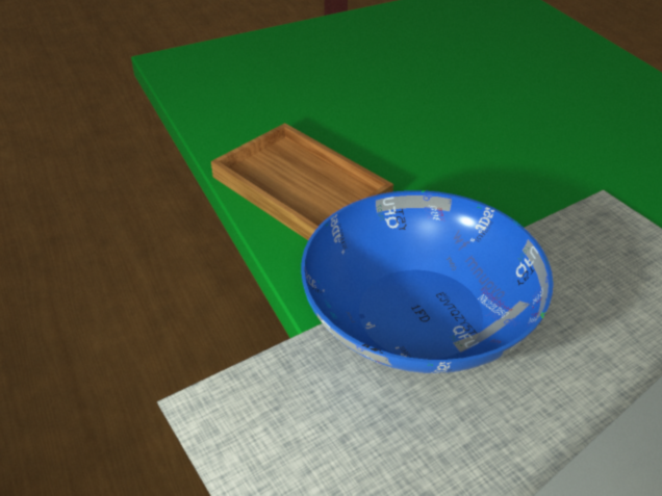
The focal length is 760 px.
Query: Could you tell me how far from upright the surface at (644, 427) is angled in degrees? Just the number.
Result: 90
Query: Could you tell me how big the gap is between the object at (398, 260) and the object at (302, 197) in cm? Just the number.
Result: 3.3
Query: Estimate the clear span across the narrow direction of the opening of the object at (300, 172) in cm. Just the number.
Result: 8.2
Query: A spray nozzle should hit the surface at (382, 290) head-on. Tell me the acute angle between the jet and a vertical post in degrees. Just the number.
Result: 0
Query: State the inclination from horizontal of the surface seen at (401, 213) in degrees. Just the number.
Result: 58
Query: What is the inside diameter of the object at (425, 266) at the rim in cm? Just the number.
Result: 17.1
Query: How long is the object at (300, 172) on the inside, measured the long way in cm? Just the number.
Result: 13.2
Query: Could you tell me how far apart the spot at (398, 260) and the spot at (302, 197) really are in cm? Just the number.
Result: 11.9
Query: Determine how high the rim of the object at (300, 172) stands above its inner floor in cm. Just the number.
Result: 1.3
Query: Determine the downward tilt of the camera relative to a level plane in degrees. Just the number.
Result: 42
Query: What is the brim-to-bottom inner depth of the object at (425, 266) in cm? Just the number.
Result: 4.7
